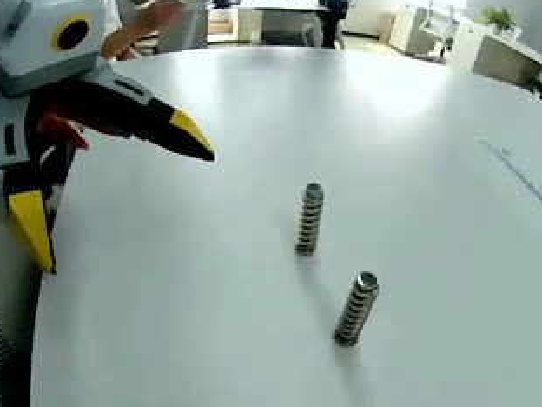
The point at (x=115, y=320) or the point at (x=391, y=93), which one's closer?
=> The point at (x=115, y=320)
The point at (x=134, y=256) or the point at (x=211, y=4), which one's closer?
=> The point at (x=134, y=256)
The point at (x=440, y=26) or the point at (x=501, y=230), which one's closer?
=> The point at (x=501, y=230)
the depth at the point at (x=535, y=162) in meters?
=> 0.502 metres
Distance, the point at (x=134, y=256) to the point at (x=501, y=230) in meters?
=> 0.351 metres
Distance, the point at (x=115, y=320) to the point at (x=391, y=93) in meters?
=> 0.570 metres
